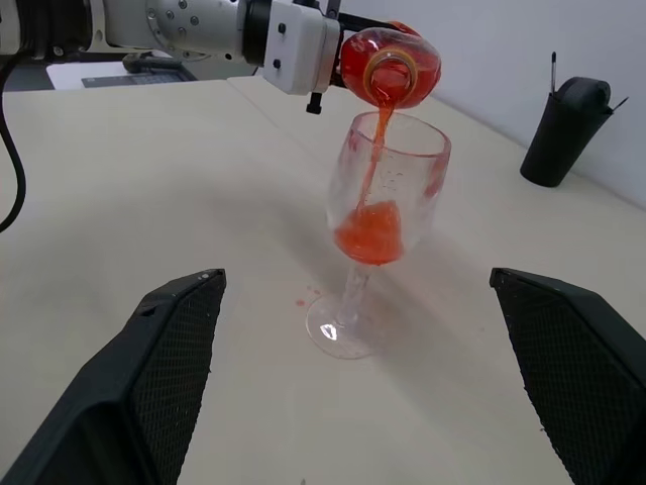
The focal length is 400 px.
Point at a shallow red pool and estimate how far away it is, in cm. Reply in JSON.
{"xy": [368, 230], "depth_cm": 24.3}
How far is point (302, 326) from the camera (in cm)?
32.7
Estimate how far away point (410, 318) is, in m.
0.353
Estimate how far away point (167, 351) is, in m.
0.068
